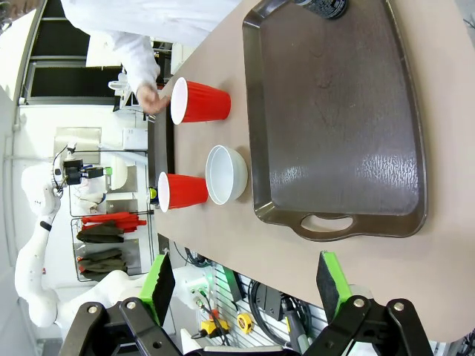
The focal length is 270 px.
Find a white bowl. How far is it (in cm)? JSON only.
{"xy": [234, 182], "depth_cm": 46.3}
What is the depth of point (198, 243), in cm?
73.9
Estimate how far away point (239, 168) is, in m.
0.471
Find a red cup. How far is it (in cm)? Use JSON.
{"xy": [197, 103], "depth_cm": 49.9}
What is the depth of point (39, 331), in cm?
284.5
